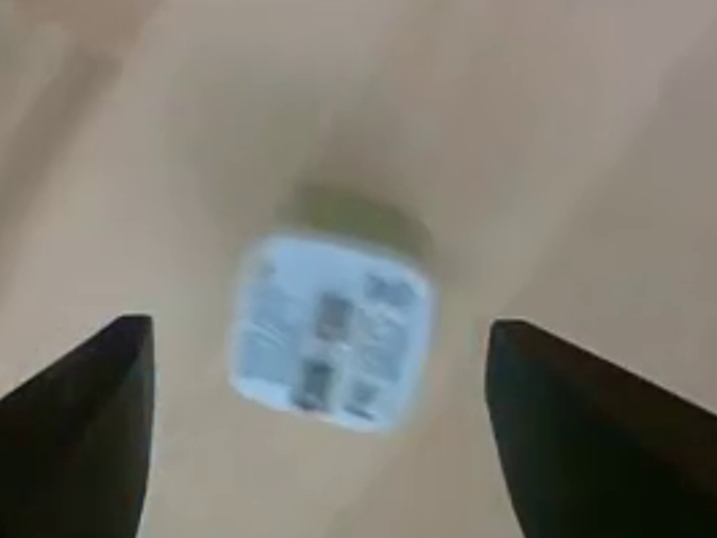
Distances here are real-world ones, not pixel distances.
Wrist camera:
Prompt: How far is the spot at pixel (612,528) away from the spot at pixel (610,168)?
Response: ~10.8 centimetres

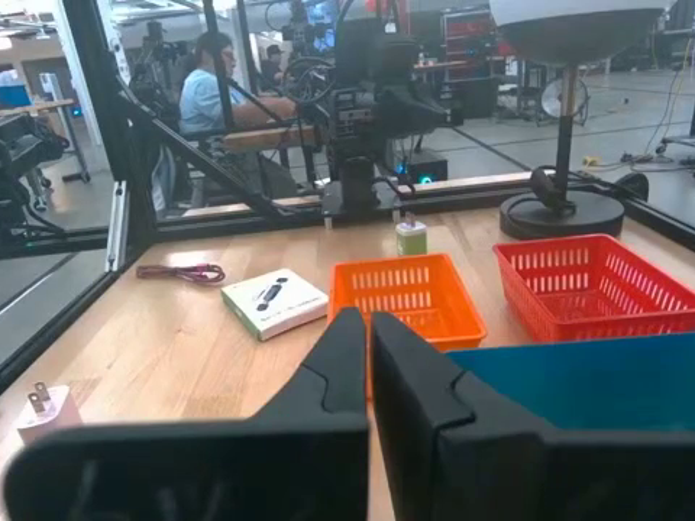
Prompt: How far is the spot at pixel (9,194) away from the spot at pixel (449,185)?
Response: ~74.9 centimetres

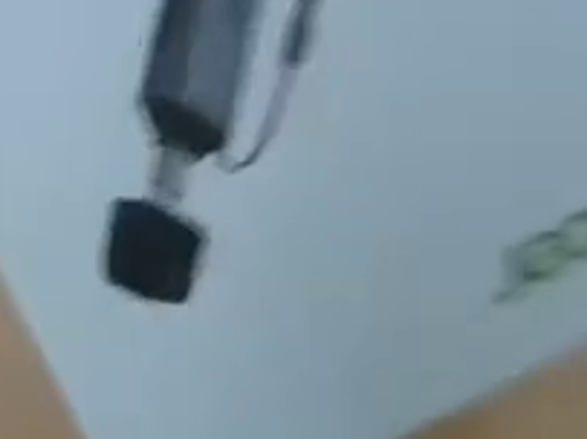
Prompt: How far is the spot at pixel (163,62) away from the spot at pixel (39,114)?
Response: ~1.8 centimetres

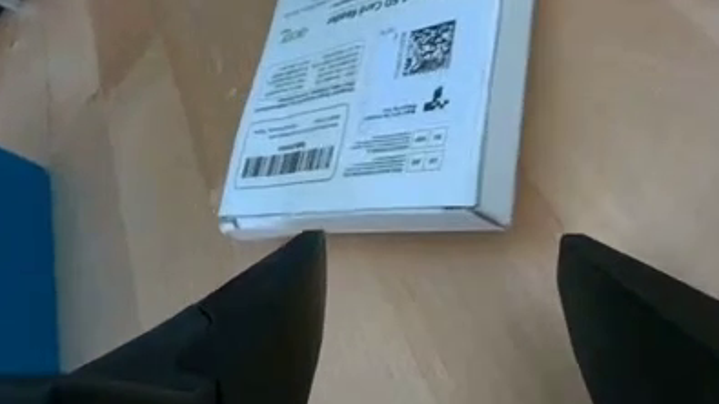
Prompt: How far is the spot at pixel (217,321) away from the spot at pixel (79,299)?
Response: ~20.9 centimetres

